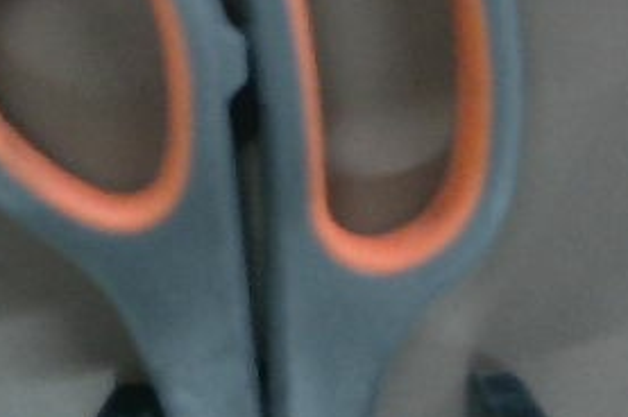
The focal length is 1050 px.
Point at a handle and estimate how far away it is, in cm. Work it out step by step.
Pixel: (345, 288)
Edges: (264, 140), (521, 113)
Size in pixels = √((521 − 264)² + (140 − 113)²) = 258 px
Actual size ≈ 3.5 cm
Distance = focal length × actual size ÷ size in pixels = 1050 × 3.5 ÷ 258 = 14.2 cm
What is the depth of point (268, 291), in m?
0.14
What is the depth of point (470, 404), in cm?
15.3
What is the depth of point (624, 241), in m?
0.15
